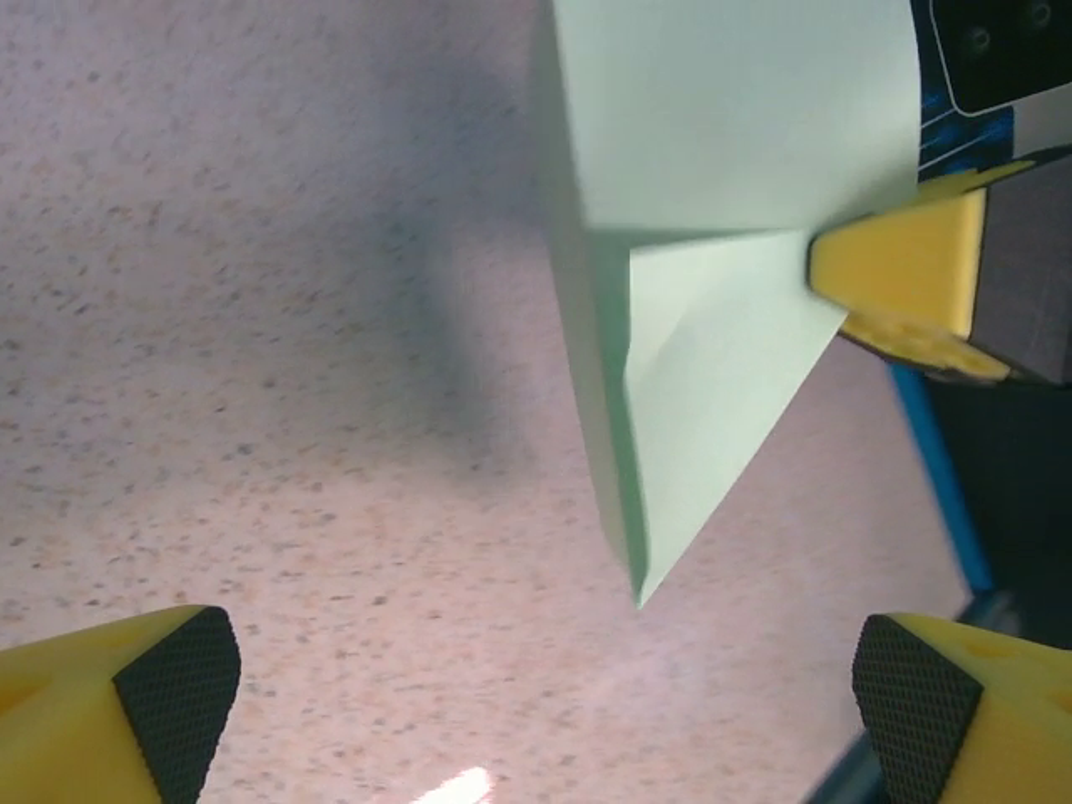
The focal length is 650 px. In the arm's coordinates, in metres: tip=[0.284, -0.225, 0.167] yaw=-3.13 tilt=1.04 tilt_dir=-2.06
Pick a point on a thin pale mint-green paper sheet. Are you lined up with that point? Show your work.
Thin pale mint-green paper sheet: at (709, 129)
Going straight down, the gripper lands at: (232, 648)
Error right in the image ≈ 0.052 m
Error up in the image ≈ 0.125 m
Image right, in the arm's axes = (cos(yaw), sin(yaw)) = (cos(-3.13), sin(-3.13)) = (-1.000, -0.012)
Image up, in the arm's axes = (-sin(yaw), cos(yaw)) = (0.012, -1.000)
Move = error right × image right + error up × image up = 0.052 × (-1.000, -0.012) + 0.125 × (0.012, -1.000) = (-0.050, -0.126) m
Goal = tip + move = (0.284, -0.225) + (-0.050, -0.126) = (0.234, -0.351) m
Length of the move = √((-0.050)² + (-0.126)²) = 0.136 m
Lined up (within 0.02 m)? 0.136 ≥ 0.02, so no
